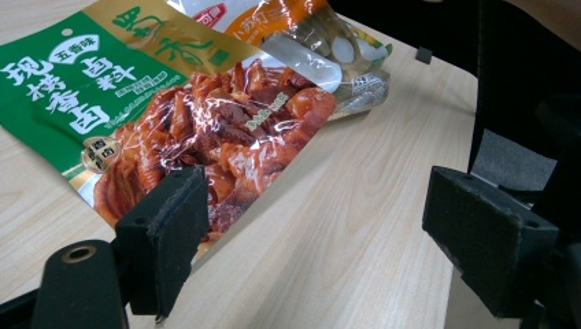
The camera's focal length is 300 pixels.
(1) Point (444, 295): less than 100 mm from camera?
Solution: No.
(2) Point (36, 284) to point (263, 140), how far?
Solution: Looks like 137 mm.
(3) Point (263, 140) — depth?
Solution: Point (263, 140) sits about 198 mm away.
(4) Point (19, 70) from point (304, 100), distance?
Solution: Best guess: 211 mm.
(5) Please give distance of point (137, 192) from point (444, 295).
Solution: 192 mm
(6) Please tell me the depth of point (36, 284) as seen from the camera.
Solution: Roughly 136 mm from the viewpoint.
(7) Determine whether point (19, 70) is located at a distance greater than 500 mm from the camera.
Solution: No.
